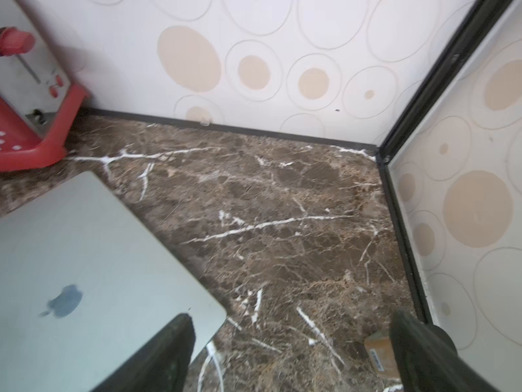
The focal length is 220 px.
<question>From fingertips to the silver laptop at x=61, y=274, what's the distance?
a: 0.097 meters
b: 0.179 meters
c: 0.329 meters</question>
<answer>c</answer>
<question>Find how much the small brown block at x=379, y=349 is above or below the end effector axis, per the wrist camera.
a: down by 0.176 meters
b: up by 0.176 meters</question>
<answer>a</answer>
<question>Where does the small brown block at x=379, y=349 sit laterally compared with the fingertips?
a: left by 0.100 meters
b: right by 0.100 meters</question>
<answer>b</answer>
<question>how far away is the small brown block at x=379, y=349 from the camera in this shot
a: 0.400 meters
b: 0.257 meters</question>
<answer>b</answer>
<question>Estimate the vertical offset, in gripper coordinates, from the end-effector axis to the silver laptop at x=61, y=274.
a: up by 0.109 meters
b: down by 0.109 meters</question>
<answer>b</answer>
